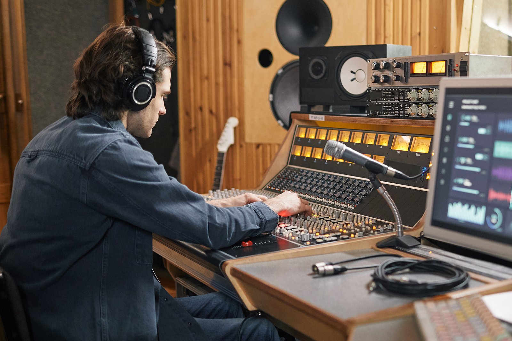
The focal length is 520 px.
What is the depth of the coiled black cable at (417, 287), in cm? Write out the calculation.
Edges: (372, 275), (469, 280)
Physical size across the view ≈ 19.3 cm
Apparent size = √((469 − 372)² + (280 − 275)²) = 97 px
Distance = focal length × physical size / apparent size = 520 × 19.3 / 97 = 103.5 cm
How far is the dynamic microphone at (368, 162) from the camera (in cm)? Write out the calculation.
Edges: (325, 145), (409, 178)
Physical size across the view ≈ 23.4 cm
Apparent size = √((409 − 325)² + (178 − 145)²) = 90 px
Distance = focal length × physical size / apparent size = 520 × 23.4 / 90 = 135.2 cm
